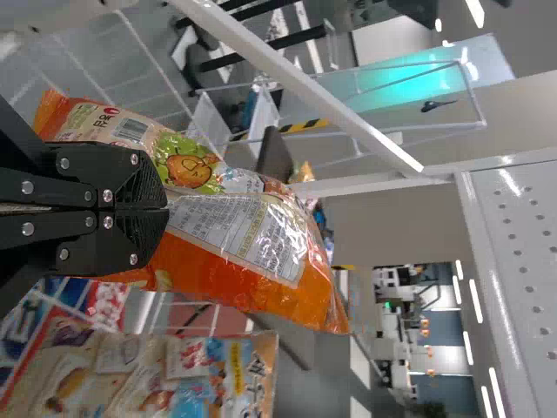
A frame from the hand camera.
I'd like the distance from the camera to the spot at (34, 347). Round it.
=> Around 26 centimetres
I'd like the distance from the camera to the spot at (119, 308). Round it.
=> Around 36 centimetres
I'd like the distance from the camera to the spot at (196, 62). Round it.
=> Around 221 centimetres
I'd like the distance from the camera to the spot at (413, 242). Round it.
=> Around 192 centimetres
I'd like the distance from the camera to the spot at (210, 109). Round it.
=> Around 220 centimetres
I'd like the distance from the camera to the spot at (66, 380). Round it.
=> Around 23 centimetres
